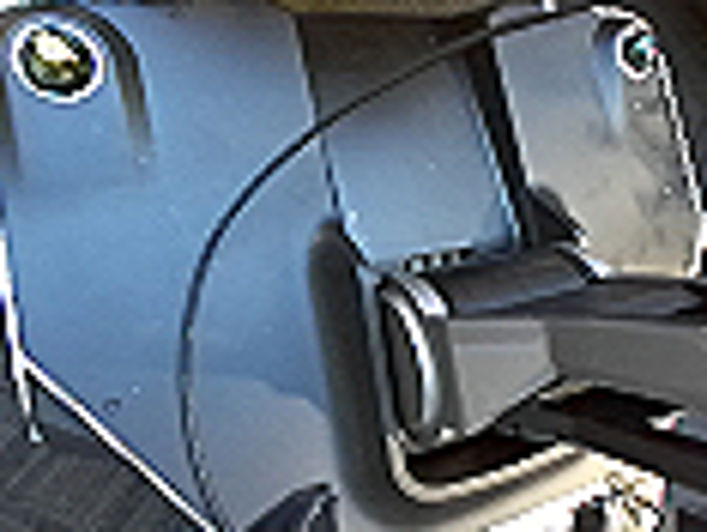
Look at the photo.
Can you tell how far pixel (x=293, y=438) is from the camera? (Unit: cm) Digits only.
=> 40.3
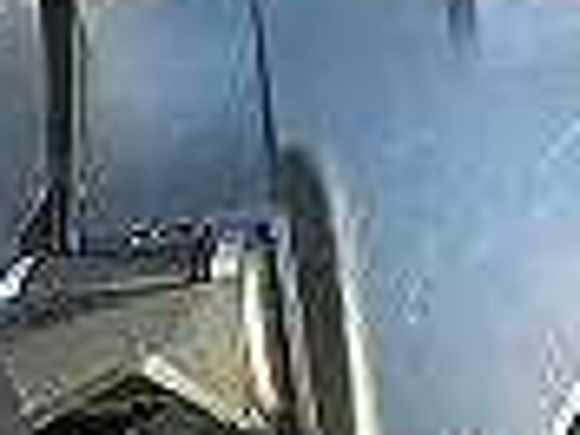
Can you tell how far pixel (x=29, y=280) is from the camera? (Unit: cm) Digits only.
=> 35.0
